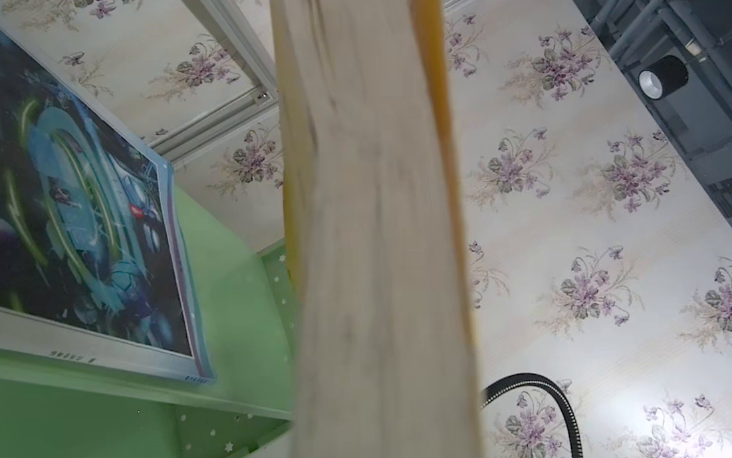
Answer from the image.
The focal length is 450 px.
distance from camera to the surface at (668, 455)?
68.9 cm
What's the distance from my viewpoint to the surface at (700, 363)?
69.9 cm
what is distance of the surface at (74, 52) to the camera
53.9 cm
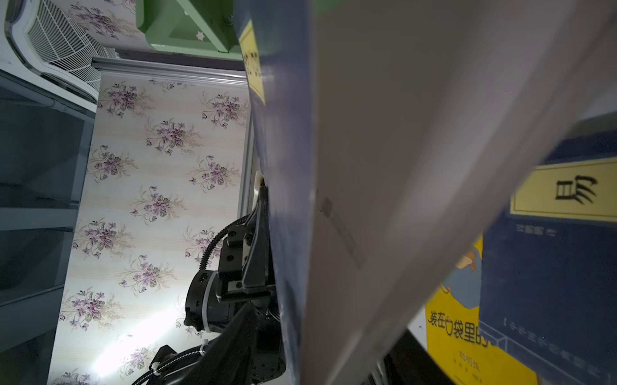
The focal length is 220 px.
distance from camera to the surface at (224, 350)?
6.7 cm
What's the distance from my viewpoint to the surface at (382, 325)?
7.7 cm
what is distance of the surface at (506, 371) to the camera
15.6 cm
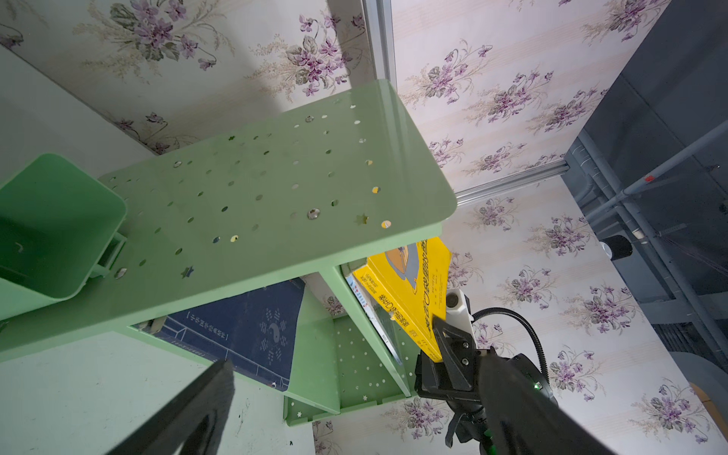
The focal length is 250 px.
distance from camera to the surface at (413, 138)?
19.9 cm
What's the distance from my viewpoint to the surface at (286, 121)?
27.1 cm
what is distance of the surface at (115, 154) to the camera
33.9 cm
